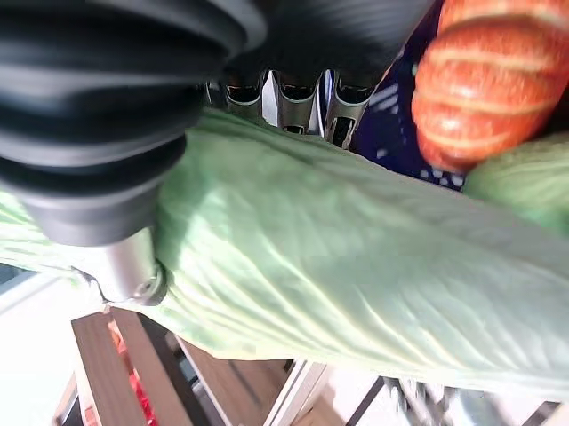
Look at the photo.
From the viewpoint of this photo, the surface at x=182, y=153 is 66 millimetres away.
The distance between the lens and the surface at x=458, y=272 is 89 millimetres.
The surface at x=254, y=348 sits 104 millimetres from the camera.
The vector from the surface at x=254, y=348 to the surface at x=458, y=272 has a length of 73 millimetres.
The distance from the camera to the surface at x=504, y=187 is 288 millimetres.
